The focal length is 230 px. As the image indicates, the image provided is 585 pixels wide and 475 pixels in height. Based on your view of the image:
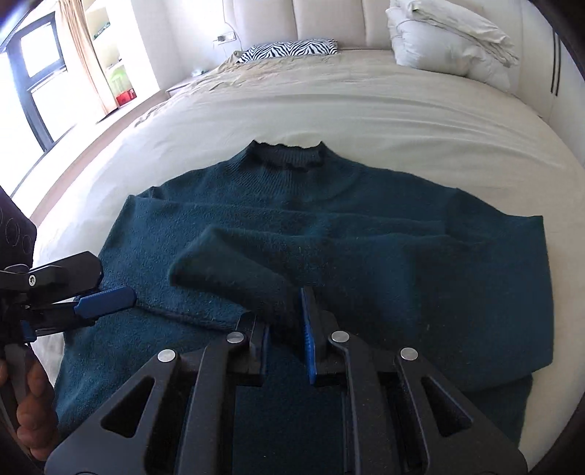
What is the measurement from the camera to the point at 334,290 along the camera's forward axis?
137mm

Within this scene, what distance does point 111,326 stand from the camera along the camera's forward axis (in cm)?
13.6

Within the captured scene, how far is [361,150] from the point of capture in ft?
0.869

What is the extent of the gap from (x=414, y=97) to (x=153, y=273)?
0.561 meters

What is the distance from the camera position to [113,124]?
40.80 inches

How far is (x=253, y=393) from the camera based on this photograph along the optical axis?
0.104m

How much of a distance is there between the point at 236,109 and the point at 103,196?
1.081 feet

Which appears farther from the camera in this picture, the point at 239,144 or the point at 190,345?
the point at 239,144

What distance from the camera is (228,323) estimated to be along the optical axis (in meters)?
0.134

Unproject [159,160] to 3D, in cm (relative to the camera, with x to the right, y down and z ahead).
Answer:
(-22.9, -13.3, 34.0)

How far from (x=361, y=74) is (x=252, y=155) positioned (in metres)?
0.560

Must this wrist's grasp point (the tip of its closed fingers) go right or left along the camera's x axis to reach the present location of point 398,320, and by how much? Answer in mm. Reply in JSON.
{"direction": "right", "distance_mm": 65}

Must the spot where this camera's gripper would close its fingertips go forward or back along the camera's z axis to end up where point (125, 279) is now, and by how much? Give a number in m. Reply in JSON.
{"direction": "forward", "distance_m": 0.042}

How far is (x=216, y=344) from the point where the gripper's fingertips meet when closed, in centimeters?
6.6

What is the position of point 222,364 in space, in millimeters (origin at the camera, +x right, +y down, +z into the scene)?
(-21, 42, 62)

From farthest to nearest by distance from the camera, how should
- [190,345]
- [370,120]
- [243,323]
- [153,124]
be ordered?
[153,124], [370,120], [190,345], [243,323]

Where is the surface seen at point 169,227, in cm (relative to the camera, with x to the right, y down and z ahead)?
(-11.0, -0.7, 19.1)

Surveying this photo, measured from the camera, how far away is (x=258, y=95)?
47.6 centimetres

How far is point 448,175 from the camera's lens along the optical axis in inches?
8.60

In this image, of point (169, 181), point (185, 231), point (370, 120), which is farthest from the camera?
point (370, 120)

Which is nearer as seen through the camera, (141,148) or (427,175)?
(427,175)

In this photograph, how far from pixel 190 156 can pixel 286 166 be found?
7.47 inches

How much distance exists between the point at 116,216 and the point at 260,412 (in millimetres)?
314

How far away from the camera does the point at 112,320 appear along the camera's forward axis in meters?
0.140

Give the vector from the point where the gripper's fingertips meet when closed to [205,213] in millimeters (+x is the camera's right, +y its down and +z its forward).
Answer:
(-76, -55, 65)

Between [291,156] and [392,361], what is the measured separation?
214 millimetres
